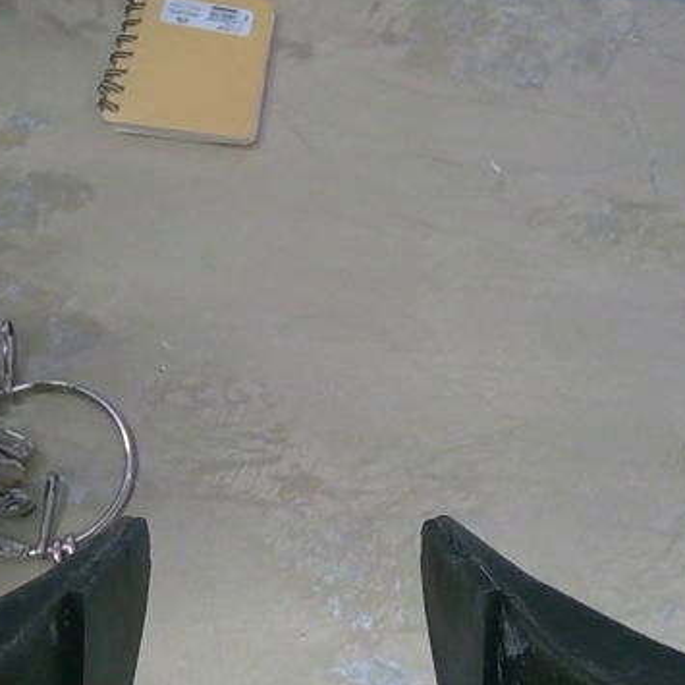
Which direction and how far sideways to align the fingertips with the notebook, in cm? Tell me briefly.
Around 5.4 cm left.
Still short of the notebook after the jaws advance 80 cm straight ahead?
no
